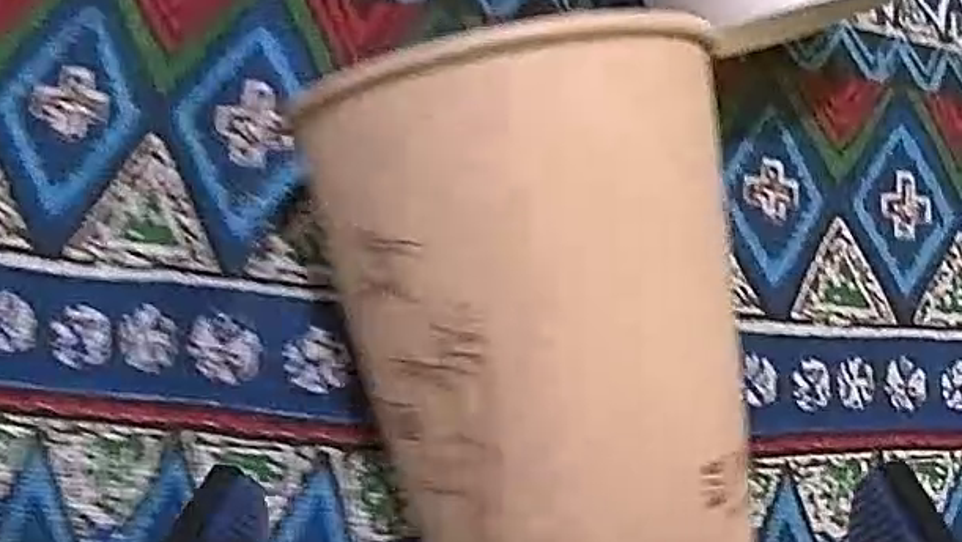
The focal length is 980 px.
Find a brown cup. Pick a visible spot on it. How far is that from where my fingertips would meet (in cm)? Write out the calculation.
Where the fingertips would meet: at (564, 487), depth ~ 13.1 cm
Brown cup: at (520, 205), depth ~ 12.5 cm
Ahead = object depth - fingertip depth = 12.5 - 13.1 = -0.6 cm
Right of the fingertips ~ -0.6 cm
Down from the fingertips ~ -3.8 cm
Straight-line distance = sqrt(ahead**2 + right**2 + down**2) = sqrt((-0.6)**2 + (-0.6)**2 + (-3.8)**2) = 3.9 cm
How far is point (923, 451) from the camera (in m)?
0.21
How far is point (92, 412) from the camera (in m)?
0.15
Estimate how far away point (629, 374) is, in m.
0.13
